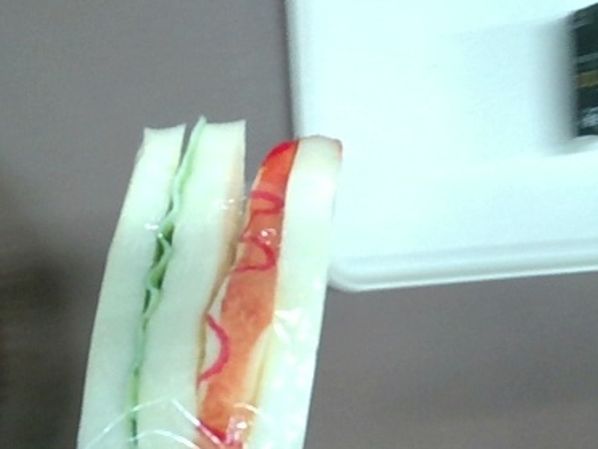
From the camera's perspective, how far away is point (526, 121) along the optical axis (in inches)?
15.13

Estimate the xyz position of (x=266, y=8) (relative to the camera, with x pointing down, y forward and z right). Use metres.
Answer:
(-0.123, 0.368, -0.019)

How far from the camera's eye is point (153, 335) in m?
0.12

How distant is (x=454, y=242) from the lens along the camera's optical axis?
390 mm

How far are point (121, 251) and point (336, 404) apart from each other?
301 mm

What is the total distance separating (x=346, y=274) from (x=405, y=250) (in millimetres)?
40

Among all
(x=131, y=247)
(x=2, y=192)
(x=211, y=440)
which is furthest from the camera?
(x=2, y=192)

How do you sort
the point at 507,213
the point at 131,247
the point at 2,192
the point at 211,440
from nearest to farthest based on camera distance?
the point at 211,440
the point at 131,247
the point at 2,192
the point at 507,213

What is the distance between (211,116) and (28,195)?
119 millimetres

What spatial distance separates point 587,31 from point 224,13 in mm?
202

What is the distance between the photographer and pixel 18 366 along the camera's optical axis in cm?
37.6

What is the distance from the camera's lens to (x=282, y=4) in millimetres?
368

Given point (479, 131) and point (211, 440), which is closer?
point (211, 440)

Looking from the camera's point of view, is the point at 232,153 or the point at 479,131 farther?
the point at 479,131

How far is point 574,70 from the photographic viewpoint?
0.37 meters

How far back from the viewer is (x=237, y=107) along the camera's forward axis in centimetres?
37.3

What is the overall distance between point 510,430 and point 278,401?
0.35 meters

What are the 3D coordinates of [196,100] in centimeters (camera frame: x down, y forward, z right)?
(-7.2, 37.0, -6.0)

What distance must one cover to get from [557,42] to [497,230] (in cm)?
11.5

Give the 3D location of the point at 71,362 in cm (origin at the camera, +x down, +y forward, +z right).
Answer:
(8.7, 37.9, -14.3)

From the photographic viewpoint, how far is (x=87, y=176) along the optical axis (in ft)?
1.21

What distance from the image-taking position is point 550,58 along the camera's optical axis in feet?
1.25

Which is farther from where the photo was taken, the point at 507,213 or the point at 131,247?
the point at 507,213
